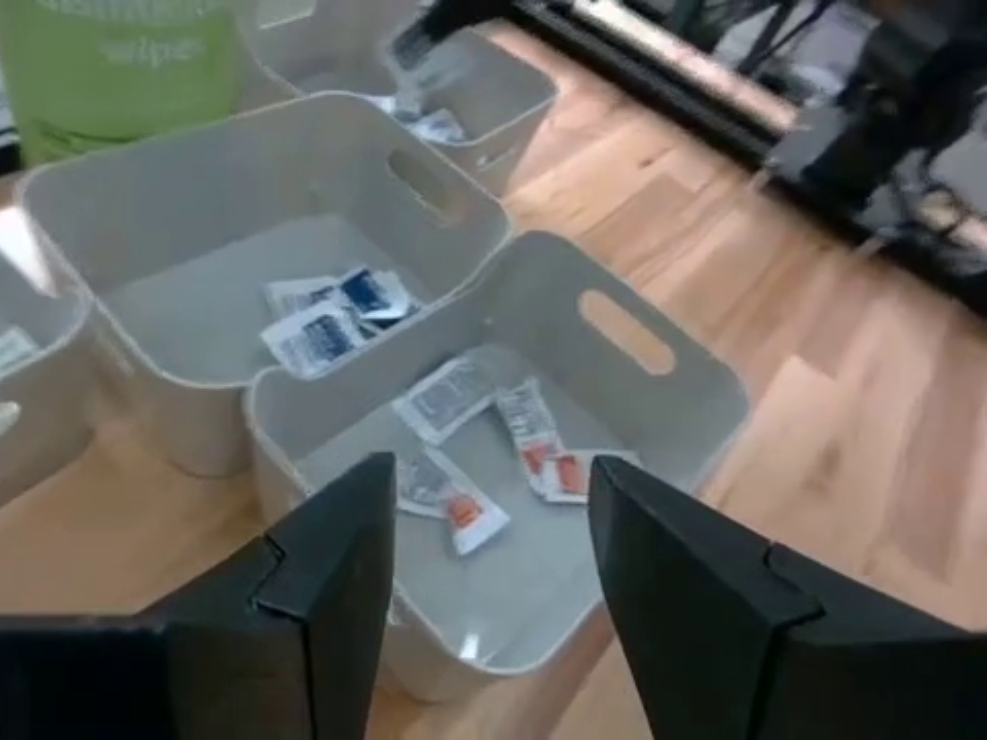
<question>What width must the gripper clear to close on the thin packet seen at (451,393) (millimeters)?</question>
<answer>31 mm.</answer>
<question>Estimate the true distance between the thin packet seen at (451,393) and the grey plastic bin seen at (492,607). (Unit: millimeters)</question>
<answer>111 mm.</answer>
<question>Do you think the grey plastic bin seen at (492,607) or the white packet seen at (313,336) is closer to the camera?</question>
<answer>The grey plastic bin.</answer>
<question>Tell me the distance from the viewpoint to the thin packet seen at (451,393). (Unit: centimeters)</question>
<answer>35.1 cm.</answer>
